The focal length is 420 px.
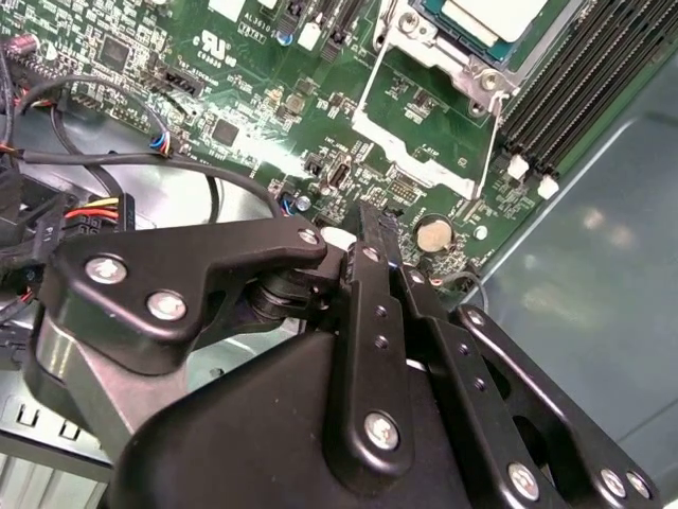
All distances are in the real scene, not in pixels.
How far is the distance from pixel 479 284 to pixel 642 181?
0.290ft

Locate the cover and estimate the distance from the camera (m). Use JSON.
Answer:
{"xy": [412, 159], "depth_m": 0.215}

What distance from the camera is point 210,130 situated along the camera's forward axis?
0.679ft

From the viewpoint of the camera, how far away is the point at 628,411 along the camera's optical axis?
142 mm

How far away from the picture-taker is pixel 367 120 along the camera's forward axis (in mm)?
205

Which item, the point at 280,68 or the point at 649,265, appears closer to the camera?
the point at 649,265

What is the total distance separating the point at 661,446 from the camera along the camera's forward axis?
4.93 inches

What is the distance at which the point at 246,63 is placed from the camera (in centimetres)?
19.2

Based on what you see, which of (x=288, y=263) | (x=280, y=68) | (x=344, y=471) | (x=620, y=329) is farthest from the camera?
(x=280, y=68)

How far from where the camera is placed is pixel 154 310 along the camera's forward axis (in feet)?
0.22

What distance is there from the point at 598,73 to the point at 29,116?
10.59 inches

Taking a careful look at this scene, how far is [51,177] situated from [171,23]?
4.35 inches

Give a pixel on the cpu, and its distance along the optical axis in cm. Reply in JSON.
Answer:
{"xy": [493, 16], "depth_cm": 17.6}

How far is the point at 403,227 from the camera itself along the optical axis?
0.771 ft

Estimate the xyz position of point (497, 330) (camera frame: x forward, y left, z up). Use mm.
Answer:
(119, -46, -22)

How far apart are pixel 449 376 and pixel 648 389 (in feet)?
0.33

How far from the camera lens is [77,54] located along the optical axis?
0.620 feet

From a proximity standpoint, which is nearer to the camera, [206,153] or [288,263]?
[288,263]

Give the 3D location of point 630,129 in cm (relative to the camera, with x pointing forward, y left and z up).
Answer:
(19.7, -14.0, 5.8)
